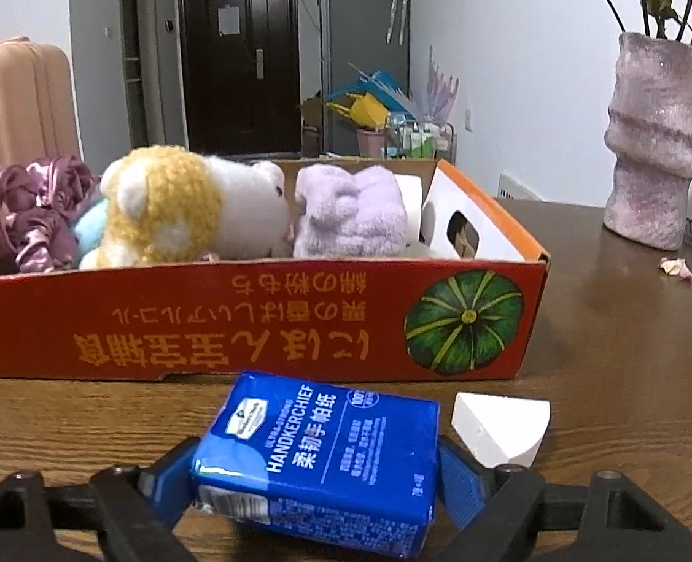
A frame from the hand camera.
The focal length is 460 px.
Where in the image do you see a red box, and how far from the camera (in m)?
(193, 324), 0.207 metres
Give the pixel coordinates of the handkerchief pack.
(322, 446)
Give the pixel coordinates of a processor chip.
not found
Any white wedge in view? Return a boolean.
true
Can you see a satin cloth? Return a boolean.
true
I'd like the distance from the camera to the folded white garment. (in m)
not in frame
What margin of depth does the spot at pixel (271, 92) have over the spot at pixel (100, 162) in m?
1.752
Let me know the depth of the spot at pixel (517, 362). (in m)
0.228
